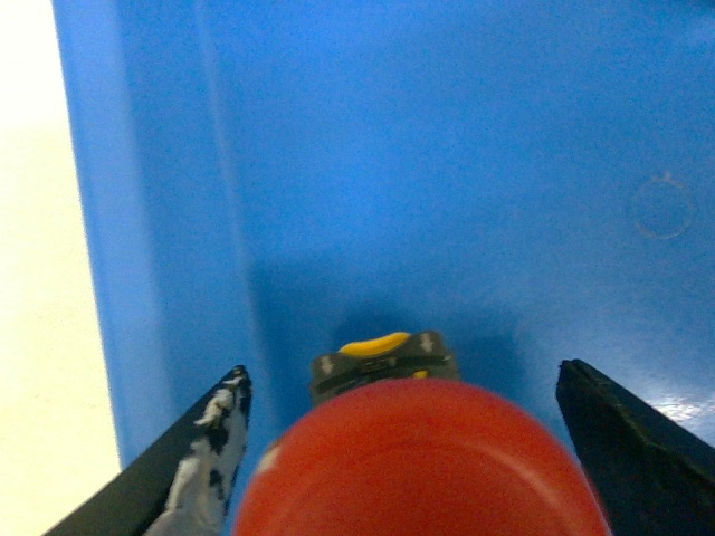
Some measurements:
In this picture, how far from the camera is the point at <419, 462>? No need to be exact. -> roughly 6 cm
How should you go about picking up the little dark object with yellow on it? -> Line up your fingers on either side of it and close them gently, taking care not to scrape the surface beneath.
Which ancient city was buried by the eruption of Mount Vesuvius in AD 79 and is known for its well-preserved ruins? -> Pompeii was buried by that eruption, as was nearby Herculaneum.
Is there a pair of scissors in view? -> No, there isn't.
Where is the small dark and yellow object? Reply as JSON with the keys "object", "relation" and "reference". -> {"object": "small dark and yellow object", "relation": "in", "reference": "blue tray"}
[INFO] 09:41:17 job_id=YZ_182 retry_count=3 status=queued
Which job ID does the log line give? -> The job ID given is YZ_182.
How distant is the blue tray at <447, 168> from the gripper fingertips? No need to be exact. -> roughly 6 cm
